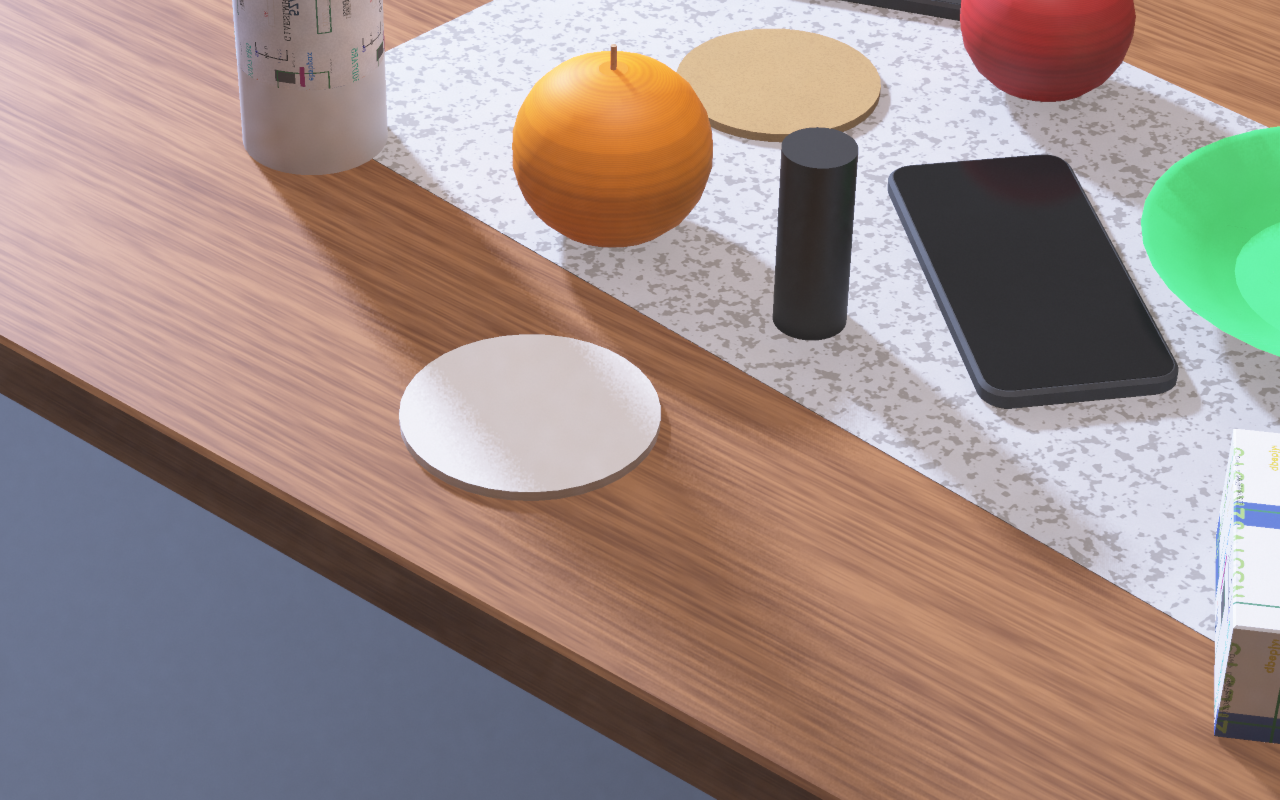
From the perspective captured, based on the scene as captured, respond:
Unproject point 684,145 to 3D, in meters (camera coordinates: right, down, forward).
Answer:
(0.017, -0.097, 1.158)

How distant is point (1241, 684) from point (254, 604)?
1.157 metres

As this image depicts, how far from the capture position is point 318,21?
1192 mm

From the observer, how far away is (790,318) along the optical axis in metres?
1.144

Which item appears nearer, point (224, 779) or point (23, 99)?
point (23, 99)

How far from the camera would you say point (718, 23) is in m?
1.338

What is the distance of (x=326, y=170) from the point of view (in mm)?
1234

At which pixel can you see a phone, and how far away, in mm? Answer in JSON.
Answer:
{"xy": [1030, 282], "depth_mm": 1166}

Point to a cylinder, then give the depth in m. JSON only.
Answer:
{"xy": [814, 232], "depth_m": 1.118}

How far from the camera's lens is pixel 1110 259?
1180 millimetres

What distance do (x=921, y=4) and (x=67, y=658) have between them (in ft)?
2.886

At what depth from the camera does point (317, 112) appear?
121.7cm

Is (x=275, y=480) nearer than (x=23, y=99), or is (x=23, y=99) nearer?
(x=275, y=480)

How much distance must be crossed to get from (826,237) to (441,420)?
157mm

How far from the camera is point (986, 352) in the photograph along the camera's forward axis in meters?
1.129

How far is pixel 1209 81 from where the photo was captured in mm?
1306

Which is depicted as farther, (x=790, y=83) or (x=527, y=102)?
(x=790, y=83)

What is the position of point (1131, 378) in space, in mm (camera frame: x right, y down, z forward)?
(181, -8, 1117)
